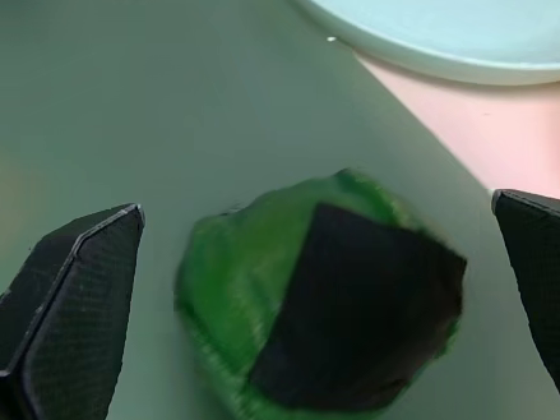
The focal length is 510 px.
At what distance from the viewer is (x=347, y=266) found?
0.324ft

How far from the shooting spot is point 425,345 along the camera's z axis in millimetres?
108

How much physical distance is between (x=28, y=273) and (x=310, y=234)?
50 millimetres

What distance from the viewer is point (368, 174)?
17.4 centimetres

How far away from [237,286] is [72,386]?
3.9 centimetres

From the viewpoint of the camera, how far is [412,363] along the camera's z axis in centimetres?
10.7

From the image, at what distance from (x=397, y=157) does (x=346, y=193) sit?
0.08 m

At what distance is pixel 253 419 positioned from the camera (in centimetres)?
10.1

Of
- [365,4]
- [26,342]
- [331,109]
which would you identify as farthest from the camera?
[365,4]

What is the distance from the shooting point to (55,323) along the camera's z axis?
0.206ft

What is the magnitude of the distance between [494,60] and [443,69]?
0.088ft

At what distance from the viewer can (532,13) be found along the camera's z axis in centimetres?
23.1

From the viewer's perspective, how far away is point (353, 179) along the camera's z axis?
111mm

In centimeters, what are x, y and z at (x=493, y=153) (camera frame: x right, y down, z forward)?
(8.0, -2.1, 18.9)

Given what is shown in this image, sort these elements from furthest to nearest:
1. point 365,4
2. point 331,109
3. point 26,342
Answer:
point 365,4 > point 331,109 > point 26,342

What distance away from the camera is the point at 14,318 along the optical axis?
0.199 ft

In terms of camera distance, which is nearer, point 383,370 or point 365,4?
point 383,370

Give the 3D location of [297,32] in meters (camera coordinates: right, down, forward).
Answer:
(0.008, -0.076, 0.213)

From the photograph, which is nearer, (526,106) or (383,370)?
(383,370)

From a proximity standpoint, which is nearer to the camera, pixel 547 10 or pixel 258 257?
pixel 258 257

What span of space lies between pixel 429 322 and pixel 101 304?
0.07m

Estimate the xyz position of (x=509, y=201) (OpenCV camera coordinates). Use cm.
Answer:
(4.4, -0.2, 9.6)

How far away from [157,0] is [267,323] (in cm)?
17.3
